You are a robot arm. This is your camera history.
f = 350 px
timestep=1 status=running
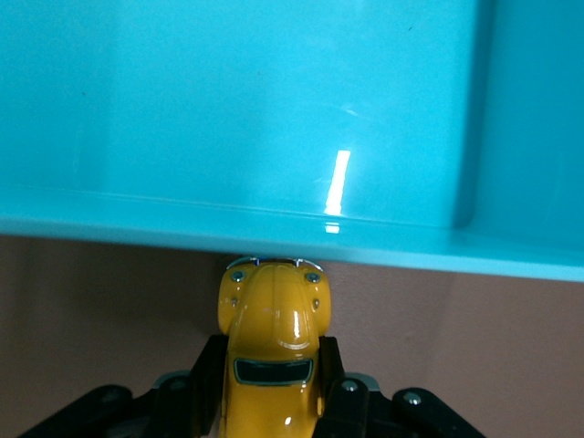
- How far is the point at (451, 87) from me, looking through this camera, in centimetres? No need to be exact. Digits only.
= 19
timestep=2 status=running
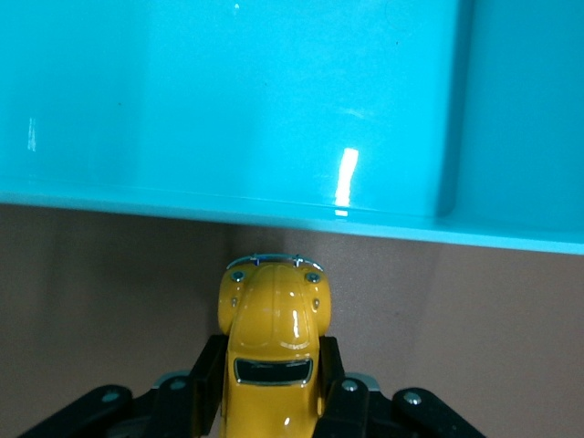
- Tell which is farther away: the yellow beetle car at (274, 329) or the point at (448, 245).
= point at (448, 245)
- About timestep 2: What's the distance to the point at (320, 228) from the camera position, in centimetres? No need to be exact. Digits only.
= 12
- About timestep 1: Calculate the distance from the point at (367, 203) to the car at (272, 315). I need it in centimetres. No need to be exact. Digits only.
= 8
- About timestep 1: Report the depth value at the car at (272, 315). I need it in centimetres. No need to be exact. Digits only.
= 13
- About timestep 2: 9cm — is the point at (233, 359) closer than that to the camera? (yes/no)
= no
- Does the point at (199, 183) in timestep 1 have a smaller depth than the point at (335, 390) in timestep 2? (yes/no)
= no
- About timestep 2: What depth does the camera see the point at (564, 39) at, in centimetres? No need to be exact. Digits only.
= 16
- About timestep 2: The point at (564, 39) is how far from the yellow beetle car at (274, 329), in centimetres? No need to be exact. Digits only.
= 18
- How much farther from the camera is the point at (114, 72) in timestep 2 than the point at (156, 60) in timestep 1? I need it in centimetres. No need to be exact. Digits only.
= 3
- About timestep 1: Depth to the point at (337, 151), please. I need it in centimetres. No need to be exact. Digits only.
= 18
